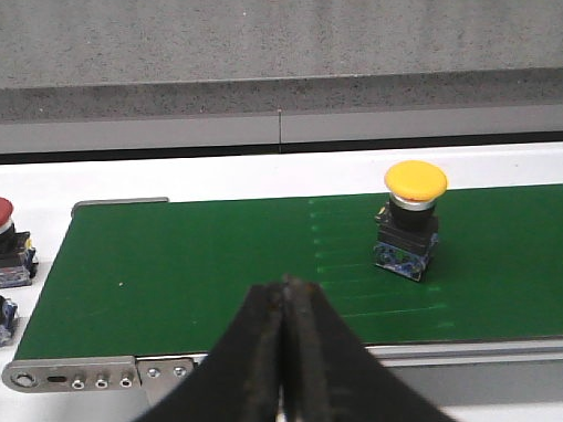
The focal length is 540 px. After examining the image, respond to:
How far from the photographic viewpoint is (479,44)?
1.983 ft

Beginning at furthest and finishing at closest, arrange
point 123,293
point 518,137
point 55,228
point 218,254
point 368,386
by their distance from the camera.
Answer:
point 518,137, point 55,228, point 218,254, point 123,293, point 368,386

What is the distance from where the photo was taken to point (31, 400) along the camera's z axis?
0.391m

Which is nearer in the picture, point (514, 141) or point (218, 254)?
point (218, 254)

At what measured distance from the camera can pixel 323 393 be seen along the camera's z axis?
0.070 meters

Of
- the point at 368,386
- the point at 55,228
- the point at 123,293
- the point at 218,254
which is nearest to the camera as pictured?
the point at 368,386

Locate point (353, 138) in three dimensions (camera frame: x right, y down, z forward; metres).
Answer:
(0.082, -0.082, 0.617)

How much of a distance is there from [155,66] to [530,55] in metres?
0.400

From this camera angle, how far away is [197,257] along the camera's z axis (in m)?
0.398

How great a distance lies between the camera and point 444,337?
1.111 feet

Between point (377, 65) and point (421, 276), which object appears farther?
point (377, 65)

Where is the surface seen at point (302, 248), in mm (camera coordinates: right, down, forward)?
(16, 27, 404)

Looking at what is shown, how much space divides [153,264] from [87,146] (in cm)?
27.7

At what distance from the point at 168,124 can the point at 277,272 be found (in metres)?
0.281

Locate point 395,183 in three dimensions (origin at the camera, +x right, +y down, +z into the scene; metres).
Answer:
(0.074, -0.018, 0.354)

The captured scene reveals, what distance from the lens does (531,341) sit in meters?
0.337

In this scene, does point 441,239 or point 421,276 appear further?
point 441,239

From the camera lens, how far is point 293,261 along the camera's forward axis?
39.3 centimetres

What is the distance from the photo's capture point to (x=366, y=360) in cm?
8.0

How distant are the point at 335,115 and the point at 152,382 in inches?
14.02

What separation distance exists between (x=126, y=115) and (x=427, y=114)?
325 millimetres

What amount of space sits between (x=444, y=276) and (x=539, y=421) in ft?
0.361

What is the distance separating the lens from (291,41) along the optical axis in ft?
2.065
